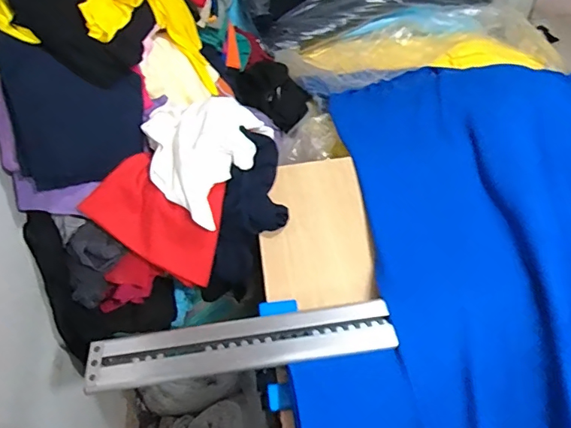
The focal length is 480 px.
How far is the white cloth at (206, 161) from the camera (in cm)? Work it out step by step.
Opposite edges: (232, 97), (167, 199)
Actual span ≈ 25.9 cm
Span in the image = √((232 − 167)² + (199 − 97)²) = 121 px
Depth = focal length × actual span / span in the image = 480 × 25.9 / 121 = 102.7 cm
